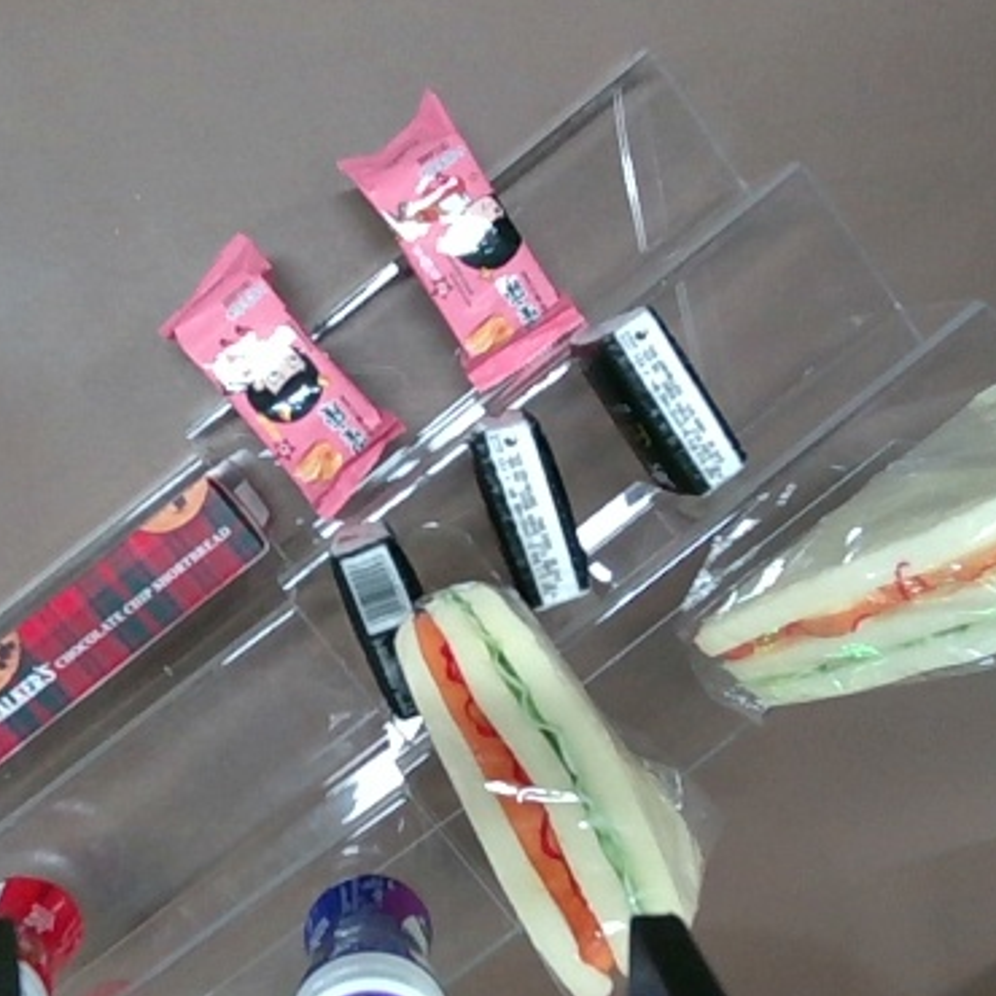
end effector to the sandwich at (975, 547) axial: 0.17 metres
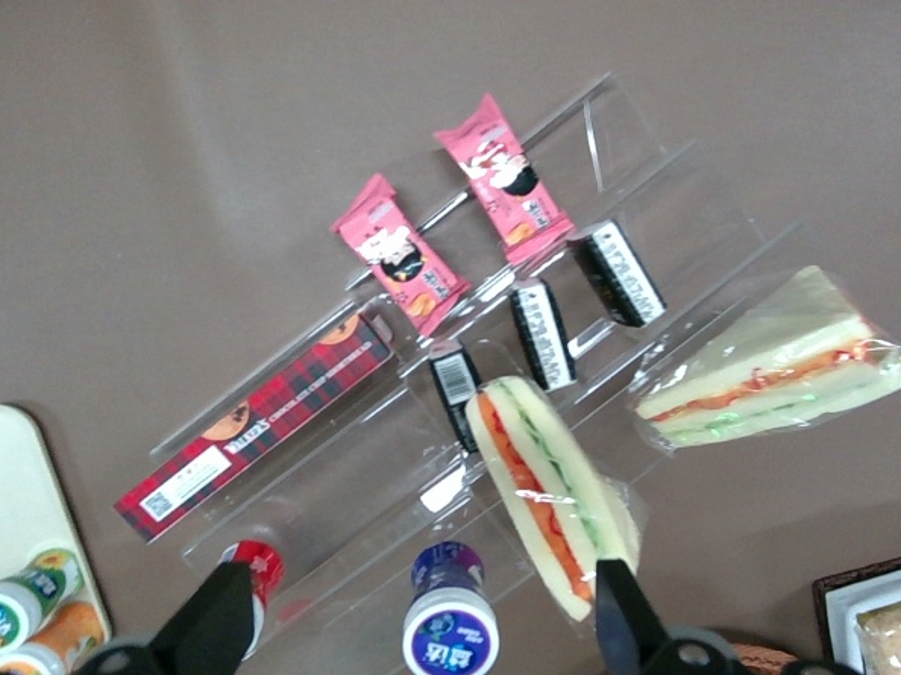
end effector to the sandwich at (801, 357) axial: 0.16 metres
